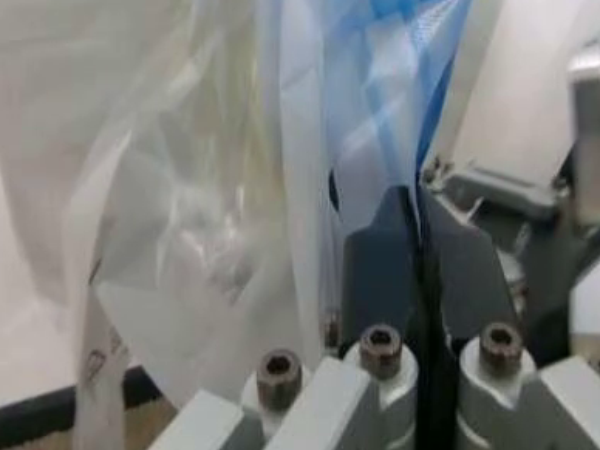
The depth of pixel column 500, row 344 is 8.7 centimeters.
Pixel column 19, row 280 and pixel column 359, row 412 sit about 42.9 centimeters from each other.
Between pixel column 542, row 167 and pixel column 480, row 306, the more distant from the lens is pixel column 542, row 167.
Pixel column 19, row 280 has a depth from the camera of 43.6 centimeters.
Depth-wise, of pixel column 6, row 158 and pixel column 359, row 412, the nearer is pixel column 359, row 412.
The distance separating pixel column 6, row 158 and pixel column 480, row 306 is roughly 31.9 centimeters.
